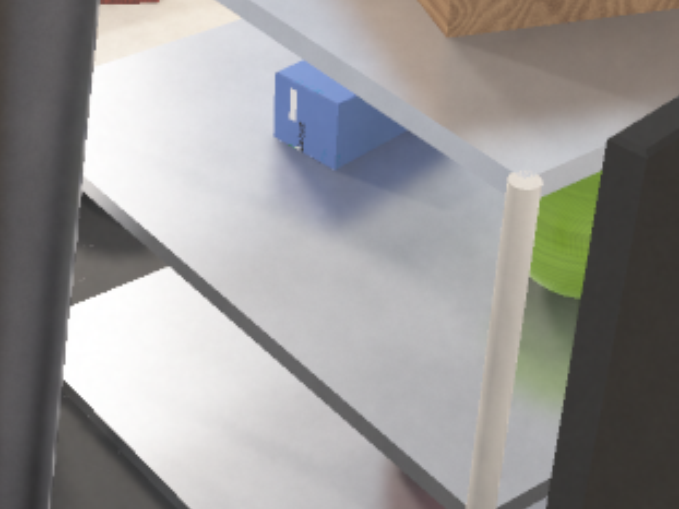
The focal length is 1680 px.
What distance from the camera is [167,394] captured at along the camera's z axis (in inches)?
37.14

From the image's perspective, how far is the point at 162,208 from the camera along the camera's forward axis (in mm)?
816

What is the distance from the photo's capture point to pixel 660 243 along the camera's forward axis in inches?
11.62

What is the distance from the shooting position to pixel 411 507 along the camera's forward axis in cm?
88.0

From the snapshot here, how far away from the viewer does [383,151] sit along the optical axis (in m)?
0.87

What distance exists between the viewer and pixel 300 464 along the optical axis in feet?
2.96

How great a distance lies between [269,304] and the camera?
0.76 meters

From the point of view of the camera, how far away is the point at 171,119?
0.88 m
